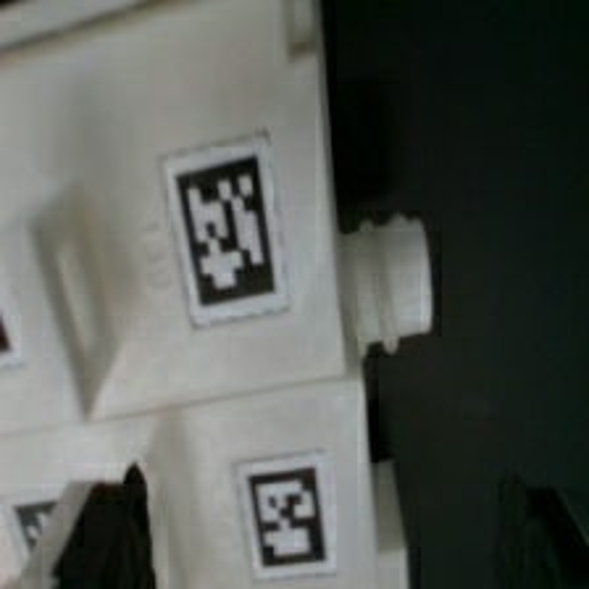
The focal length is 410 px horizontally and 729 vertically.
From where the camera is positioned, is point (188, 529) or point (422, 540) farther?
point (422, 540)

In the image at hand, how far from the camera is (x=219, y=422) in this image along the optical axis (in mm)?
115

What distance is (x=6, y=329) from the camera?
11.4cm

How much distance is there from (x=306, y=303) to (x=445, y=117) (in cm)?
7.2

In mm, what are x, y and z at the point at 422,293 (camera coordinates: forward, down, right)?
(121, 1, 36)

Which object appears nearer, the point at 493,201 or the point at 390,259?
the point at 390,259

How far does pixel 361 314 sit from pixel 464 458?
0.086 meters

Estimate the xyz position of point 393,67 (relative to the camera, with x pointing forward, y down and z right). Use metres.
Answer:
(0.142, -0.043, 0.032)

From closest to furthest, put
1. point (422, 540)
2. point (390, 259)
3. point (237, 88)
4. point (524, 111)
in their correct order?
point (237, 88) → point (390, 259) → point (524, 111) → point (422, 540)

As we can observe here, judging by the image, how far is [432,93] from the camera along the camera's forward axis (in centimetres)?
14.3

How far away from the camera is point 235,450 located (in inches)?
4.62

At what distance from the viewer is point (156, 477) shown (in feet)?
0.399

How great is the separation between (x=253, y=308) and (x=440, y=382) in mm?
96

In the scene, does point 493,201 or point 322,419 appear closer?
point 322,419

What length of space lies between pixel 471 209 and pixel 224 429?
0.099 metres

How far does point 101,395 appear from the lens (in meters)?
0.116

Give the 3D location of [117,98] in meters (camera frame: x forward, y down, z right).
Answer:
(0.097, -0.025, -0.042)

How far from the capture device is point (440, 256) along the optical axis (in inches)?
6.20

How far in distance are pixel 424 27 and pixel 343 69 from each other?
28mm

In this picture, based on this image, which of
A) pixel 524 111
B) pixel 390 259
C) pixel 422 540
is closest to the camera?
pixel 390 259

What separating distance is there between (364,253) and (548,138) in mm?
75

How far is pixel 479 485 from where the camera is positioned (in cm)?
18.2

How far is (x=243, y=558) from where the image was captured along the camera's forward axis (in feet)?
0.417
